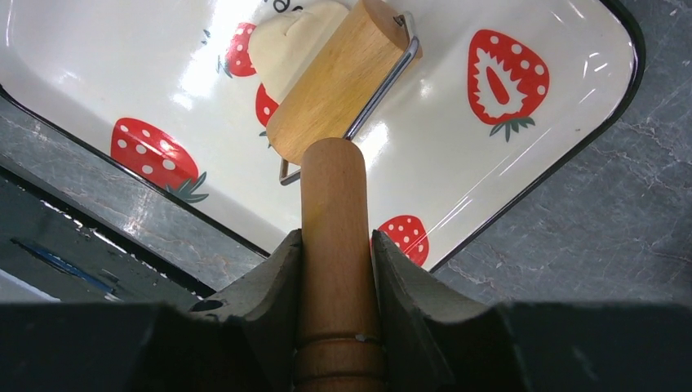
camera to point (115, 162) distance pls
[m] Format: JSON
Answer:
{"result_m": 0.257}
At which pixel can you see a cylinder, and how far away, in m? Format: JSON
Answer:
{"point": [339, 82], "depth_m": 0.169}
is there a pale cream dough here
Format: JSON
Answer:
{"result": true}
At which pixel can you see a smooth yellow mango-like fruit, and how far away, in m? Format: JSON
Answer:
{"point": null, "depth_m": null}
